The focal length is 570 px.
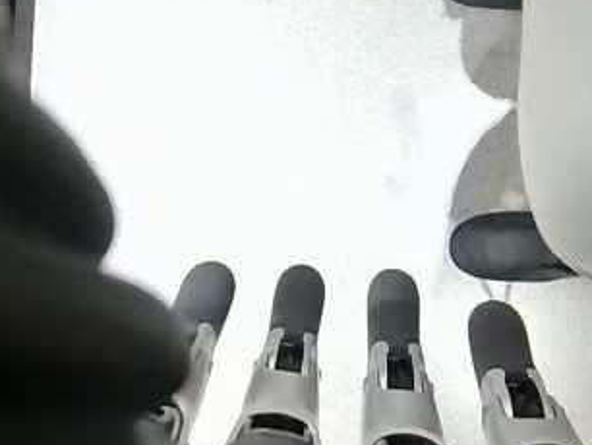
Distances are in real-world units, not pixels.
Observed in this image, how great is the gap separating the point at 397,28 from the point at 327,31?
0.070 metres

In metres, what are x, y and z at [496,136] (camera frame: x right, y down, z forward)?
(0.189, -0.081, 0.557)

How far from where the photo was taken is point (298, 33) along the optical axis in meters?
0.614

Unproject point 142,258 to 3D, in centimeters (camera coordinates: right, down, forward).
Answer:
(-16.8, 3.9, 62.3)

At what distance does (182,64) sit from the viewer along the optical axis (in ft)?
2.097

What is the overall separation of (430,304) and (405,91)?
0.211 m

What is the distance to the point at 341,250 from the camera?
57.7 cm

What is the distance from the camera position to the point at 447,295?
0.549 m

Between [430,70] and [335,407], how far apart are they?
0.342m

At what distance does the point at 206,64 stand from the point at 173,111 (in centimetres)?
6.0

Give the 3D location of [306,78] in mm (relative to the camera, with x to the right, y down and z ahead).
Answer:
(10, -146, 607)

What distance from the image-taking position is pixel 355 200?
581 millimetres

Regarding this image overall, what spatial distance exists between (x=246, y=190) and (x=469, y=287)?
0.246 metres

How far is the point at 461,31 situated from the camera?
0.575 meters

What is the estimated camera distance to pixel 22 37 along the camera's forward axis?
0.668 meters

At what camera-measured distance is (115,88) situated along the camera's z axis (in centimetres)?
65.2

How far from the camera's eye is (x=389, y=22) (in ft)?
1.946
